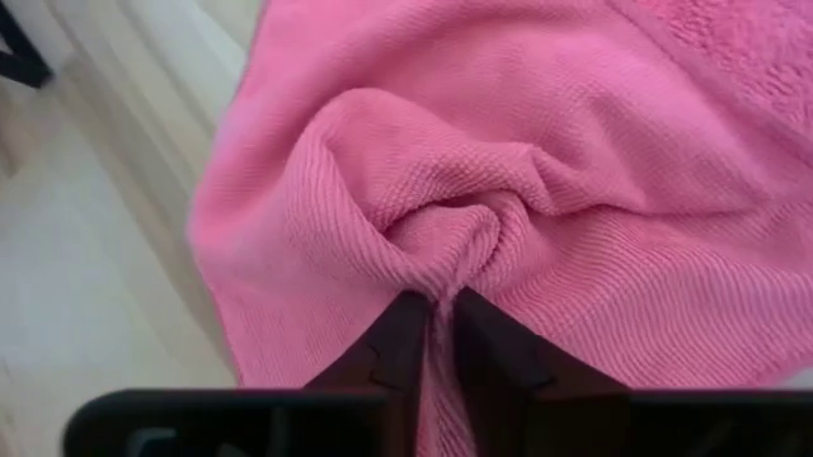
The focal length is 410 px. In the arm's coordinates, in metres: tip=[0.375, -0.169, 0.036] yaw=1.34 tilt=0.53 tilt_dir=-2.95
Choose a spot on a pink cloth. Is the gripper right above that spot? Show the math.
Pink cloth: at (492, 145)
Going straight down, the gripper lands at: (456, 297)
Offset right in the picture ≈ 0.014 m
Offset up in the picture ≈ 0.046 m
Picture right, in the arm's axes = (cos(yaw), sin(yaw)) = (cos(1.34), sin(1.34)) = (0.229, 0.973)
Picture up, in the arm's axes = (-sin(yaw), cos(yaw)) = (-0.973, 0.229)
Move = offset right × picture right + offset up × picture up = 0.014 × (0.229, 0.973) + 0.046 × (-0.973, 0.229) = (-0.042, 0.024) m
Target = tip + move = (0.375, -0.169) + (-0.042, 0.024) = (0.333, -0.145) m
Distance to move = √((-0.042)² + 0.024²) = 0.048 m
Lined up (within 0.02 m)? 0.048 ≥ 0.02, so no
